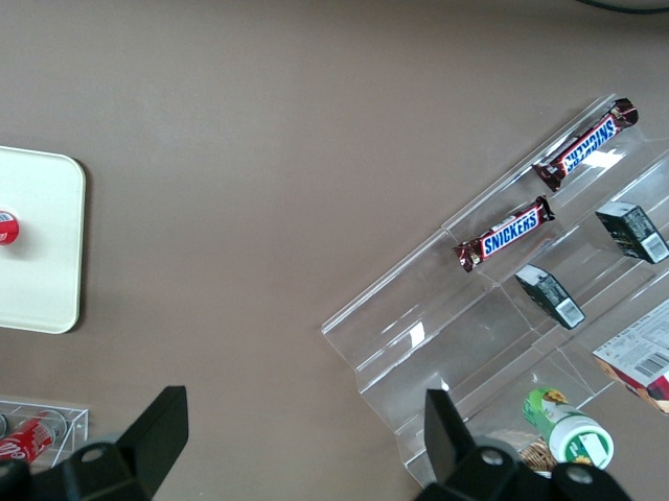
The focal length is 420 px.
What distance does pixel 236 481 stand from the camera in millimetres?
653

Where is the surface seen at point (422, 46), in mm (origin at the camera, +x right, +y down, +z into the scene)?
(111, -274, 567)

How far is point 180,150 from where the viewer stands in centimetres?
59.0

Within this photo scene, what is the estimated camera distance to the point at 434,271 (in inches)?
23.67

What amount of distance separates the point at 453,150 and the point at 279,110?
251mm

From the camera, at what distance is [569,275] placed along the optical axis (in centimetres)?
60.0

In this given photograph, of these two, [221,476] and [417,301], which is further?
[221,476]

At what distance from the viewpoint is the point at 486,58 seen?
57.2cm

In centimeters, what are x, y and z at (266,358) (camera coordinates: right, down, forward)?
(-11.3, 16.9, 62.7)

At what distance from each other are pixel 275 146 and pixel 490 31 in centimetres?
33.2

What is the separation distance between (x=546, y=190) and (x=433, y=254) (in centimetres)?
17.9

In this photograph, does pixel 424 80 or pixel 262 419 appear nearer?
pixel 424 80

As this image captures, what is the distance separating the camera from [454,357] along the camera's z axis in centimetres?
61.8

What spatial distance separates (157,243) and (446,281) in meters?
0.426

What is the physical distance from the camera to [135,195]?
60.0 cm

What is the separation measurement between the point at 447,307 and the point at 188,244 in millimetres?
389

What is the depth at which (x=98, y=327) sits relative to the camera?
24.62 inches

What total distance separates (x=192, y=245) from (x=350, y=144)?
27.2 centimetres

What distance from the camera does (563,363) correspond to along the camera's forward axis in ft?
1.930

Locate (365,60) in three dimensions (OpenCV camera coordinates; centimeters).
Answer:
(3.3, -25.7, 56.9)

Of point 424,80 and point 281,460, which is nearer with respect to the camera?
point 424,80
